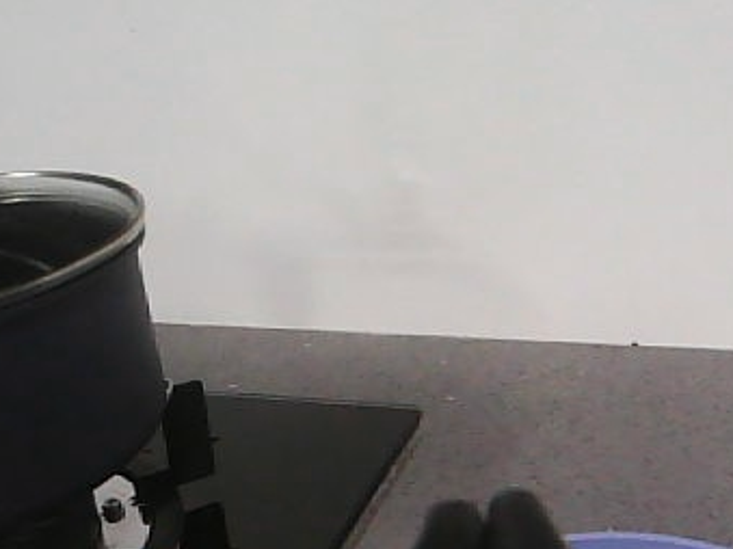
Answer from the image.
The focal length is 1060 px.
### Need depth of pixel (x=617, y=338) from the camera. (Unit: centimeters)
~62.3 centimetres

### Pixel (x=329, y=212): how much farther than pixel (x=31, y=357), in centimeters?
~28.6 centimetres

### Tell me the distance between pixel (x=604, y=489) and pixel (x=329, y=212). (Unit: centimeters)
~25.8 centimetres

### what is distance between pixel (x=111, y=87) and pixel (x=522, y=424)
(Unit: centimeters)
~33.0 centimetres

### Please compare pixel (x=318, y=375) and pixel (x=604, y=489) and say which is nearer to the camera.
pixel (x=604, y=489)

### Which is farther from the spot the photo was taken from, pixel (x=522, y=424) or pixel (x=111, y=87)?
pixel (x=111, y=87)

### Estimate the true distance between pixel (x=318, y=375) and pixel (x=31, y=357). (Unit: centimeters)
~27.3 centimetres

